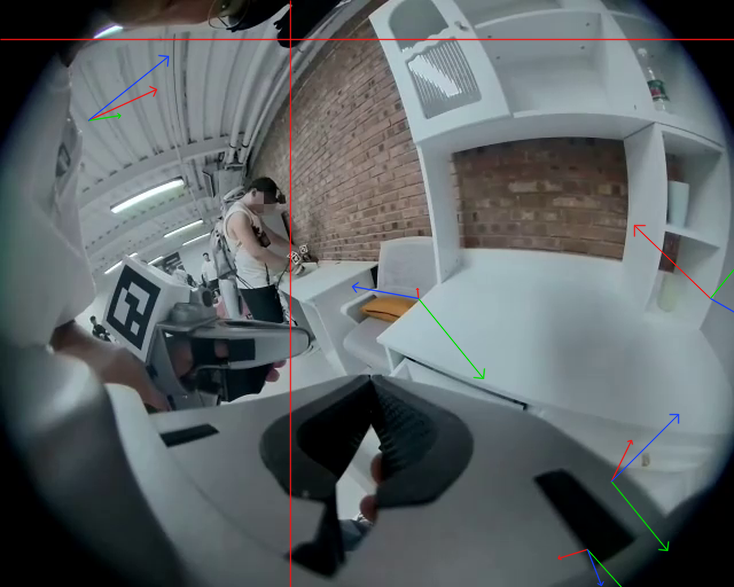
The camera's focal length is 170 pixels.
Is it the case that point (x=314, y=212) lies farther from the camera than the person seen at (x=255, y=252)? yes
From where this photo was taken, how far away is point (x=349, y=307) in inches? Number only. 42.1
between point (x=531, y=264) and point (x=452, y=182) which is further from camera point (x=452, y=182)
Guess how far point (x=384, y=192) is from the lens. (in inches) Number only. 38.2
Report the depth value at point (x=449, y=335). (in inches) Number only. 15.5
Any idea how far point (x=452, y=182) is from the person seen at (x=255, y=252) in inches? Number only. 47.8
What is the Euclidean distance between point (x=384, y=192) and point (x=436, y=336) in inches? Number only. 36.2
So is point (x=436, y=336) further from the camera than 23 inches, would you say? no
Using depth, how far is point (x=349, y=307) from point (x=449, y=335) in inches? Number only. 29.5
